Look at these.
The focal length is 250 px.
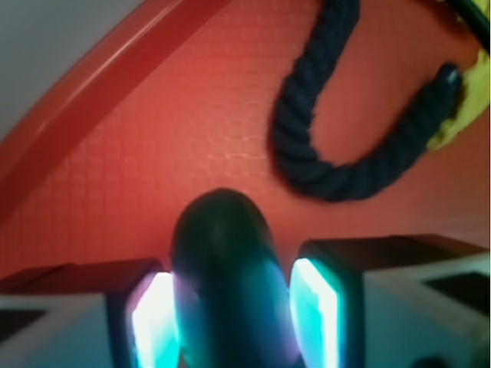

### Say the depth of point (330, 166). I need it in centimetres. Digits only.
10.7

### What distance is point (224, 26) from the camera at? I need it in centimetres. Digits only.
11.6

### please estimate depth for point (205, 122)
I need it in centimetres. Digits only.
11.3

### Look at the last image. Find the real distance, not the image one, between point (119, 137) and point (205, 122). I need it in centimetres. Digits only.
3.9

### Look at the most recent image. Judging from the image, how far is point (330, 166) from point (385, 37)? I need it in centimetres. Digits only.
7.8

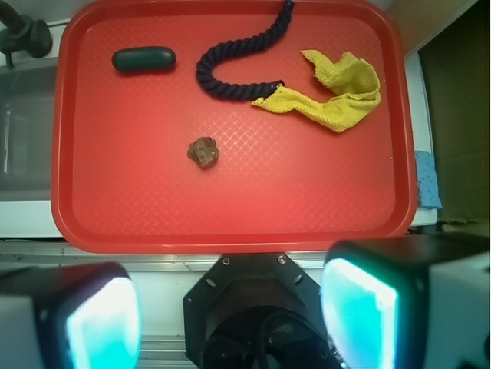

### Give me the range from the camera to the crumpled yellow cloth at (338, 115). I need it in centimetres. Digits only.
27.3

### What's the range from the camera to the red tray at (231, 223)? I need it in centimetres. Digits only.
28.3

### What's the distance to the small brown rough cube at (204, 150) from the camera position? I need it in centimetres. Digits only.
26.0

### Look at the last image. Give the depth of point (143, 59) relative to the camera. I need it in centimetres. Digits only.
27.7

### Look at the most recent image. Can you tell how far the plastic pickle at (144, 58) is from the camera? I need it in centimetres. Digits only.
27.7

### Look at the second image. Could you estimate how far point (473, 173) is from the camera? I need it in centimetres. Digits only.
24.7

